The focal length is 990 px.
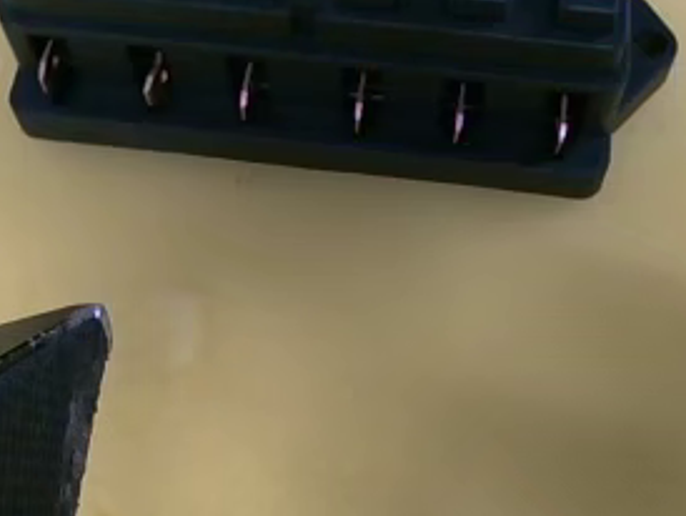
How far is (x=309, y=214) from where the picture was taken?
0.150 m

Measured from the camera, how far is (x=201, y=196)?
152mm

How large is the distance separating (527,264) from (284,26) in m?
0.049

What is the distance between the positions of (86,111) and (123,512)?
0.197 feet

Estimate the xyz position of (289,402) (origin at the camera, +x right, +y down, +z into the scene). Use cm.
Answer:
(-0.7, 2.0, 13.5)

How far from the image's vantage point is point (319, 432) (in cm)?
13.2

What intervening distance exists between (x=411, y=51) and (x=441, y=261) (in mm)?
31

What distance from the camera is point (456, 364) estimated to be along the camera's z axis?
0.136m

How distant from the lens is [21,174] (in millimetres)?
154

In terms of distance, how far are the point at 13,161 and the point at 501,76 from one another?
0.254ft

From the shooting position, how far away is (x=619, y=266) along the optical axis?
143mm

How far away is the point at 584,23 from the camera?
0.128 meters

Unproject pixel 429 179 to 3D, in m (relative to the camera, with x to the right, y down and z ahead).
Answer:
(0.013, -0.012, 0.149)

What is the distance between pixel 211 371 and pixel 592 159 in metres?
0.063

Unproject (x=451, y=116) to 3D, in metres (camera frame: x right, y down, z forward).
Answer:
(0.016, -0.021, 0.144)

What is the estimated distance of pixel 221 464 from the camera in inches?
5.14

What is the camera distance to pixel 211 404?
0.442 feet
